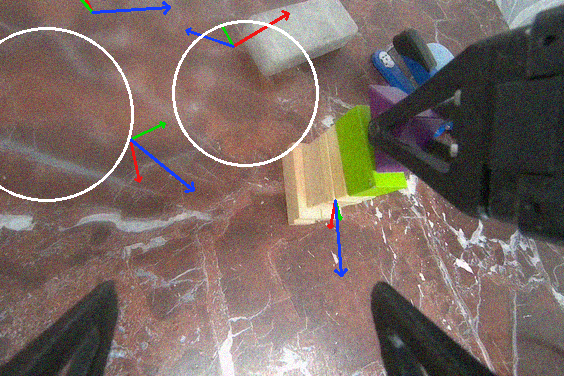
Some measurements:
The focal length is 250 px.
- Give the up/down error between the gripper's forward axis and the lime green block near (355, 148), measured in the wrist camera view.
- Up by 5 mm
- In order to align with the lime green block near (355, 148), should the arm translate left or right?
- Right
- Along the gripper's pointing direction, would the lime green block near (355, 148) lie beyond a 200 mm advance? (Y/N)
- N
